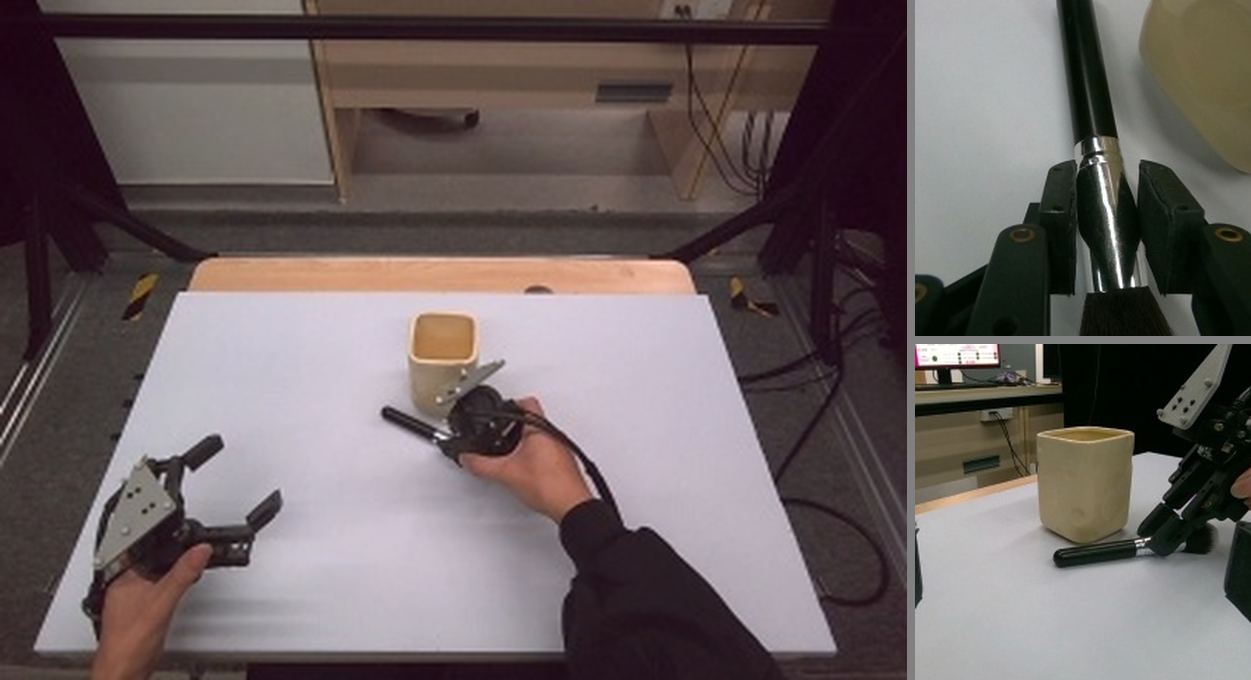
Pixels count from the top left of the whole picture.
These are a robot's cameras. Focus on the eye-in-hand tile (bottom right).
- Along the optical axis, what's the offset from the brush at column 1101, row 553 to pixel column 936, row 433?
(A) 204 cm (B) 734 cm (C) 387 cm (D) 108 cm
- D
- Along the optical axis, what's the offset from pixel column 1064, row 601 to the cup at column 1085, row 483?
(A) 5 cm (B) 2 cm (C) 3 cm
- A
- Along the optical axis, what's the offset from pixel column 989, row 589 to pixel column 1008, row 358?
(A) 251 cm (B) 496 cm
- A
